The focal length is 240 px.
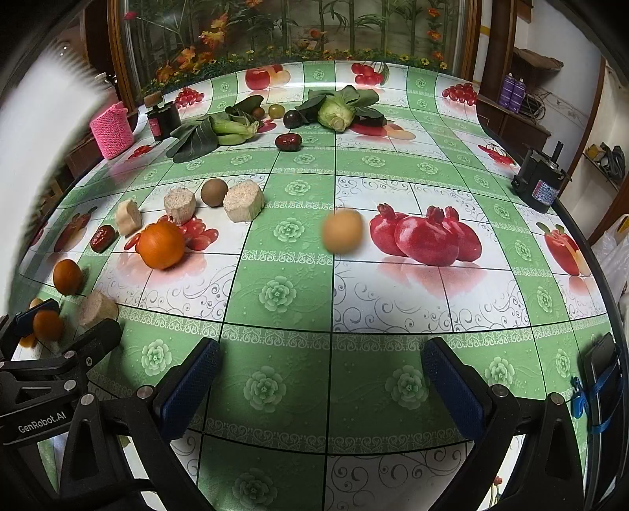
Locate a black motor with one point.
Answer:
(539, 181)

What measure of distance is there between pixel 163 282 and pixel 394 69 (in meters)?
0.488

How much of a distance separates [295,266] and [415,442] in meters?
0.117

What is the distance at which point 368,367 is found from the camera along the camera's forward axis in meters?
0.109

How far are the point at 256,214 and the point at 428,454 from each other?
181 mm

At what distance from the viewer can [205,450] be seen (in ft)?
0.265

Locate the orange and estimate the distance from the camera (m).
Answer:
[161,245], 0.123 m

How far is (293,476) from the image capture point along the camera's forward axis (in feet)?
0.252

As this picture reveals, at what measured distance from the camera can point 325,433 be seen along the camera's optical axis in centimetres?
9.0

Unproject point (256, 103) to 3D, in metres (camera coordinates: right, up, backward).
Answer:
(-0.097, 0.251, -0.291)

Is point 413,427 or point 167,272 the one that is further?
point 167,272

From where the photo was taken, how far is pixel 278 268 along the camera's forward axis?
14.3 cm

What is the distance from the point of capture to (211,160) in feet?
0.760

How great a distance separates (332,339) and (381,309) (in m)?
0.031

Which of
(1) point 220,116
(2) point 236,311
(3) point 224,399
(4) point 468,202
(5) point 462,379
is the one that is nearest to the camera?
(5) point 462,379

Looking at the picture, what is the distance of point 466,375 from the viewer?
2.84 inches

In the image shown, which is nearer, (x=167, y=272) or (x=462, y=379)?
(x=462, y=379)

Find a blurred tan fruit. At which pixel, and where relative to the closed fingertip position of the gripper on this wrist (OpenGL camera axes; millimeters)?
[342, 229], offset (11, 60, -6)

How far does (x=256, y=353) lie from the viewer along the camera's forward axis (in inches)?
4.45

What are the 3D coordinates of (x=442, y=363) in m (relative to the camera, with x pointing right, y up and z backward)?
(0.051, -0.039, -0.087)
